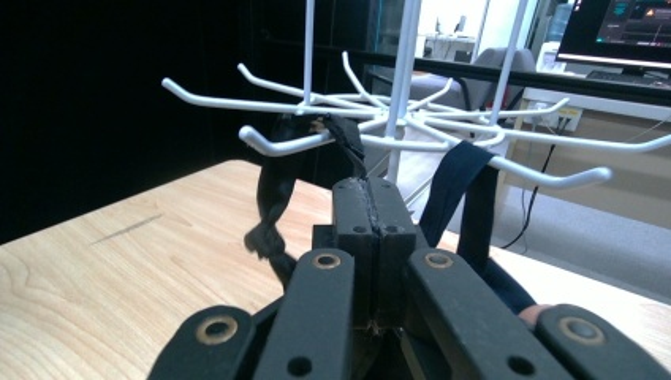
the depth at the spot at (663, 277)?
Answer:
approx. 140.6 cm
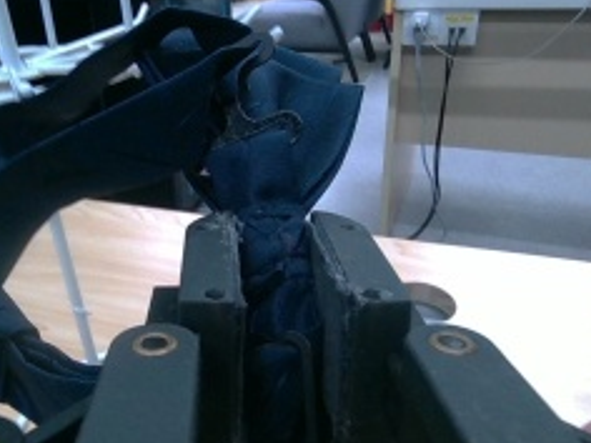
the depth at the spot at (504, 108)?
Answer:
approx. 140.1 cm
